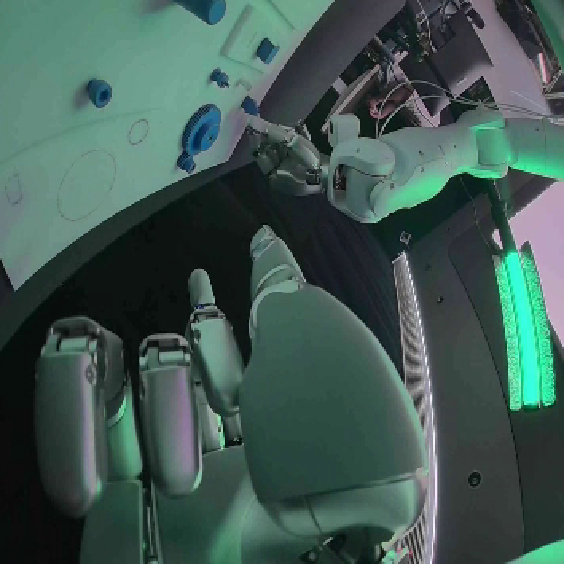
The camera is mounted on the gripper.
Say the depth of the surface at (344,97). Use meters. 1.43
Along the viewing direction, how far away is the surface at (123,215)? Use meters. 0.23
Tell me how far into the scene the surface at (432,372) sits, measured from the camera. Use meters. 1.40
Looking at this photo, what's the depth of the surface at (418,220)? Use meters. 2.65
How far does the surface at (344,97) sit from the surface at (418,220)? Use meters. 1.89
Say whether the surface at (426,295) sits closer to the lens than the surface at (279,82) does. Nope
What's the z-distance of the surface at (176,139) from the camera? Use meters. 0.22
What distance is there between the surface at (279,82) and the surface at (176,139)? Use meters. 0.23
